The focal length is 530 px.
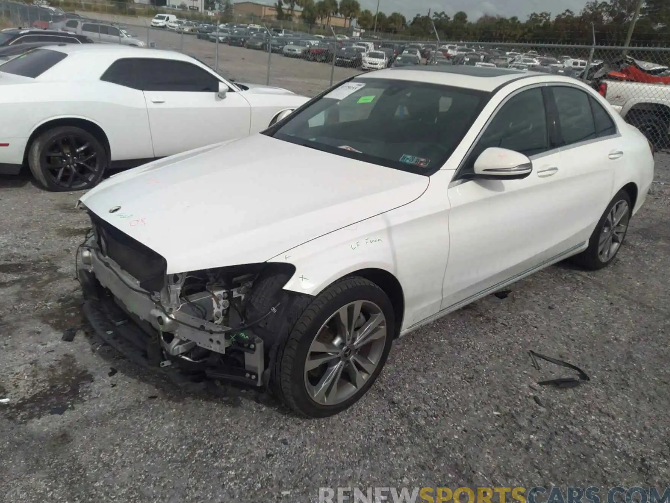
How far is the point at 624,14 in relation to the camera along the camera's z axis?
35160mm

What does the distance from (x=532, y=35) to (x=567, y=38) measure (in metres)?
10.1

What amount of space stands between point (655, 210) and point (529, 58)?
46.4ft

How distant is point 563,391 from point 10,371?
3249 mm

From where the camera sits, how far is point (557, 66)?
15.0 metres

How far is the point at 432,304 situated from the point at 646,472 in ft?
4.40

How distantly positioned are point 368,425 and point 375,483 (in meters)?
0.39

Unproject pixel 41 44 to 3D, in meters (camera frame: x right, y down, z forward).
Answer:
(-5.22, -3.68, 9.38)

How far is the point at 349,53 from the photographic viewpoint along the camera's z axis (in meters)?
21.4

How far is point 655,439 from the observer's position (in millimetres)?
2875

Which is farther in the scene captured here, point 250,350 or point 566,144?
point 566,144

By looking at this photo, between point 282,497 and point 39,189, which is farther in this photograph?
point 39,189

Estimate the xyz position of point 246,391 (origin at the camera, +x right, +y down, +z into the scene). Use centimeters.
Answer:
(-48, 76, 287)

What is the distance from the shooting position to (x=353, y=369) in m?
2.82

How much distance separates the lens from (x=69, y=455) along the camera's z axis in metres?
2.44

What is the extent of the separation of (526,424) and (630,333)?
1608mm

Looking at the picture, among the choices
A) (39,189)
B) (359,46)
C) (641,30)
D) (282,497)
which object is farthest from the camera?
(641,30)

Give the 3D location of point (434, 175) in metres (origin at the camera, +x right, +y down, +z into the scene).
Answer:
(0.57, -0.43, 3.05)

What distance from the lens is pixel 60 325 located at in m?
3.49

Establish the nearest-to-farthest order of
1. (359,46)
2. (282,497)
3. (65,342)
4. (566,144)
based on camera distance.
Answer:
(282,497), (65,342), (566,144), (359,46)

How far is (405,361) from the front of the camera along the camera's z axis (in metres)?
3.39

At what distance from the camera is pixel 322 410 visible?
272cm
